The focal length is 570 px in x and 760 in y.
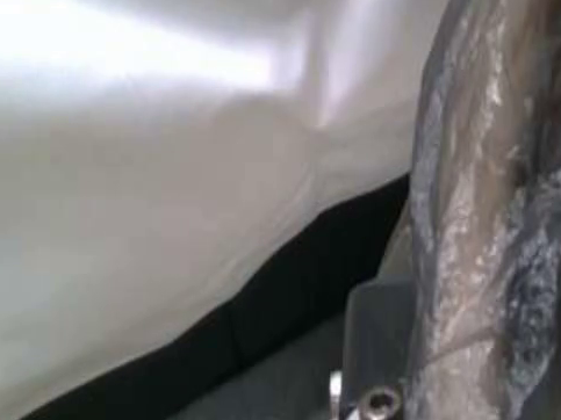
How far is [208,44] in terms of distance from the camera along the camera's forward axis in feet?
0.664

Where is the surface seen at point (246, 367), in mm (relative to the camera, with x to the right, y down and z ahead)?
(-23, 88, 427)

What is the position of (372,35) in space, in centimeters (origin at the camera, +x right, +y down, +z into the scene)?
(3.8, -5.3, 23.0)

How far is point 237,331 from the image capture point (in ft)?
1.320

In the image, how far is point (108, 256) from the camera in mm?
225

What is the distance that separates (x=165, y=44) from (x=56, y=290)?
0.262 feet

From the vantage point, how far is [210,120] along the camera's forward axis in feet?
0.699

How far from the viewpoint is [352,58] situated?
0.231m

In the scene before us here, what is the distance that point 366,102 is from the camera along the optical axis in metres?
0.246

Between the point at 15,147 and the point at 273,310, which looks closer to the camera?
the point at 15,147

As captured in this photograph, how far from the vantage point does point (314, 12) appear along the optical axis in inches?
8.49

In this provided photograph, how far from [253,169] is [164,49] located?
5.7 cm

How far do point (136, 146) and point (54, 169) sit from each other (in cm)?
2.6

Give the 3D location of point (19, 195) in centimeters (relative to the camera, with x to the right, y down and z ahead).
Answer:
(-8.0, -0.3, 19.4)

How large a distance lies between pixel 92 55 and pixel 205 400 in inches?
10.69

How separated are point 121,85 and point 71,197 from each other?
0.112 ft

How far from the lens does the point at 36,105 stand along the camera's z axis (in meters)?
0.185

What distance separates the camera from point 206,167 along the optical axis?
22.5 centimetres

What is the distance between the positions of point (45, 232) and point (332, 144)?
0.378 ft

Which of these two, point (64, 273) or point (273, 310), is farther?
point (273, 310)
